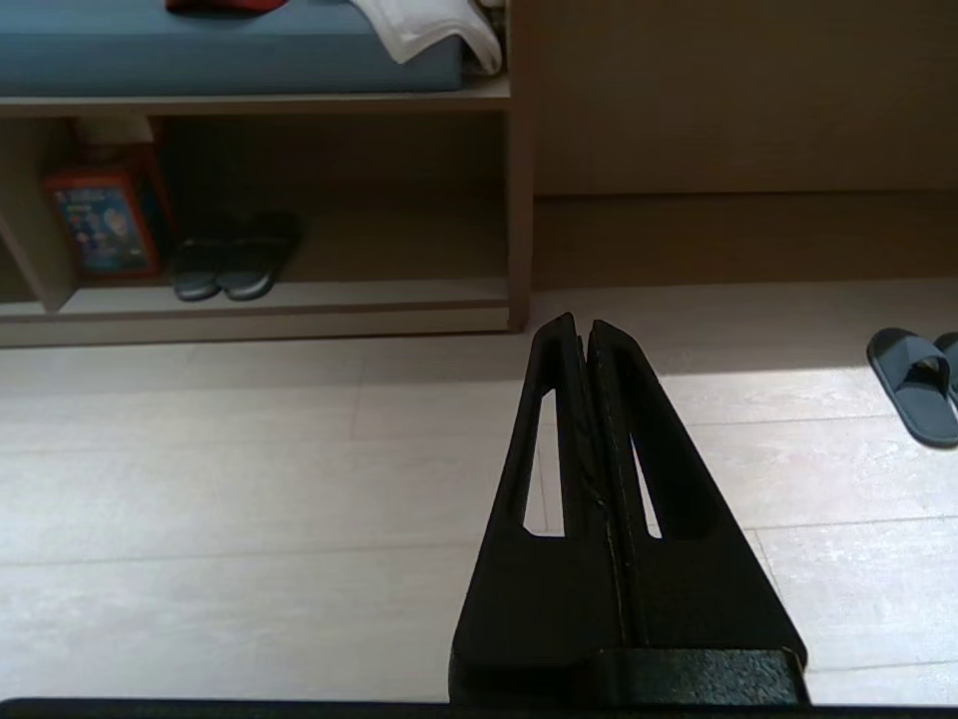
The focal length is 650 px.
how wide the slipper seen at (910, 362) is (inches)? Roughly 4.3 inches.
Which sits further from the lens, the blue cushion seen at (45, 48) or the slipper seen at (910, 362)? The slipper.
